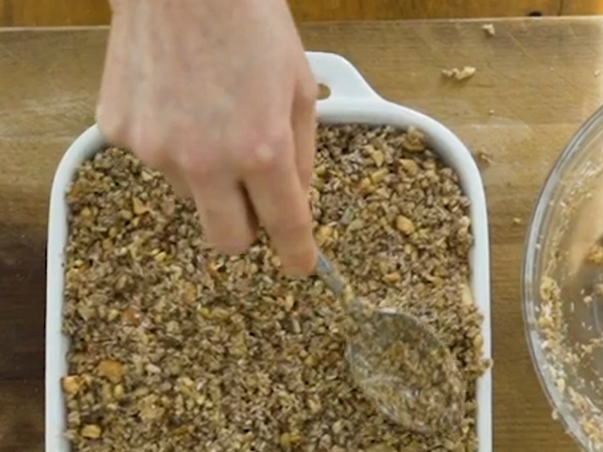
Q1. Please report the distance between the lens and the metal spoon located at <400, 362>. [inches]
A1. ~31.4 in

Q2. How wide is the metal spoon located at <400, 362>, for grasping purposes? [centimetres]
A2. ~4.4 cm

